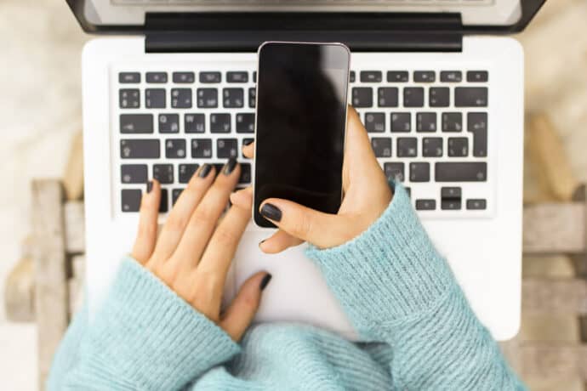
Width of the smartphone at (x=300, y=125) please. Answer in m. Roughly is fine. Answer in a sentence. I'd say 0.06 m.
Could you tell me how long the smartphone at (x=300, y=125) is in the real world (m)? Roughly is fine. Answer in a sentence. My estimate is 0.12 m.
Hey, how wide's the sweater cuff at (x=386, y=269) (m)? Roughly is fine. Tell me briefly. Maybe 0.07 m.
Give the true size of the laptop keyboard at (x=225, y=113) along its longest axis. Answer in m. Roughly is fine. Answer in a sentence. I'd put the laptop keyboard at (x=225, y=113) at 0.27 m.
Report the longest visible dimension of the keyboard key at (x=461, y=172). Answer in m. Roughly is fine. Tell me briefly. Best guess, 0.04 m.
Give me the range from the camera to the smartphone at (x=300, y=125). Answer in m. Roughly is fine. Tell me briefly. About 0.46 m from the camera.
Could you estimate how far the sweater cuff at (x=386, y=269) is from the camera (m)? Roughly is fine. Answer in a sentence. It's roughly 0.46 m from the lens.
